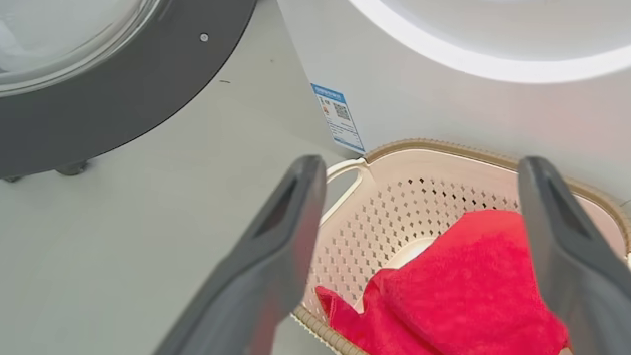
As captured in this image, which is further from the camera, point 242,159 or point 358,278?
point 242,159

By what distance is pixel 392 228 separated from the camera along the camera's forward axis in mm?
560

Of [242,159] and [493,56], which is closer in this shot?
[493,56]

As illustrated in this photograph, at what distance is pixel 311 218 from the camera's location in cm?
10.2

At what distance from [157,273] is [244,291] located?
2.216 ft

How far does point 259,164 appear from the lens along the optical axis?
85.4cm

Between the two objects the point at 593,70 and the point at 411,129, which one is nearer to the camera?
the point at 593,70

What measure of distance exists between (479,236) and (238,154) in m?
0.55

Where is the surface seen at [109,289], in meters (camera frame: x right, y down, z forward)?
(-0.278, 0.151, 0.720)

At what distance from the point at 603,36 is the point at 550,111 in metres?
0.08

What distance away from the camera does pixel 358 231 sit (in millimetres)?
537

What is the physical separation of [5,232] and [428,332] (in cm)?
79.4

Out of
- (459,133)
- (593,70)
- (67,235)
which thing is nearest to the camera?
(593,70)

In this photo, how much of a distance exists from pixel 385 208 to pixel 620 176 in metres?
0.25

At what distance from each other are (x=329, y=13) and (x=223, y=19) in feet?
0.39

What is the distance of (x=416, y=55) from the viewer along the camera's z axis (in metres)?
0.48

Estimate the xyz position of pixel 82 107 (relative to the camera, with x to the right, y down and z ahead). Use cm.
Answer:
(-20.7, -6.3, 47.2)

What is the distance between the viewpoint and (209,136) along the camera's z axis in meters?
0.98

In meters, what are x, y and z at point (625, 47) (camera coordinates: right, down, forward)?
(0.236, -0.100, 0.339)

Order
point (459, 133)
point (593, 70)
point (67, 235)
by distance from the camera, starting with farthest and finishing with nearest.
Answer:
point (67, 235)
point (459, 133)
point (593, 70)

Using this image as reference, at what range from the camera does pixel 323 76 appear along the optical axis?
25.77 inches

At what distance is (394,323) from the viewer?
453 mm

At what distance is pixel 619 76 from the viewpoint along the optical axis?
34.0 centimetres
